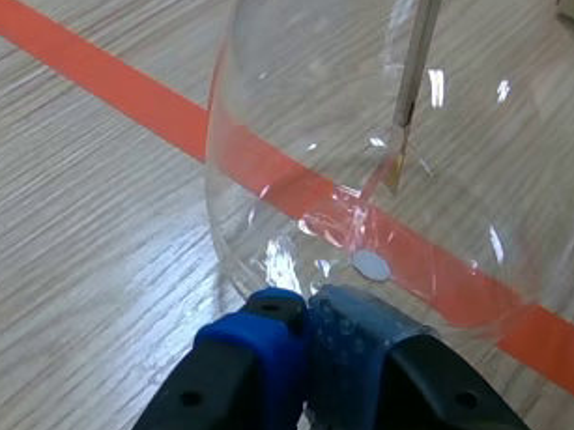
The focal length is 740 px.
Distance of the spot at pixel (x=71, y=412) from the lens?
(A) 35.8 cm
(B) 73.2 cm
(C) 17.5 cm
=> C
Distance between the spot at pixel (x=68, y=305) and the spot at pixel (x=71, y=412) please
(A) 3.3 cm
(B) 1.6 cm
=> A
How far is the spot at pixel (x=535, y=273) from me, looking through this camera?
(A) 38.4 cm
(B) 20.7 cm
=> B
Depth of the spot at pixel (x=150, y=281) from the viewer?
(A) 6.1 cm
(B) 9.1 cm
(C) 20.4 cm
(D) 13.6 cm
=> C
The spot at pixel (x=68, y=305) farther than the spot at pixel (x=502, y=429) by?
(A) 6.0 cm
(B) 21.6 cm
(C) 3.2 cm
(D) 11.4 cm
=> D
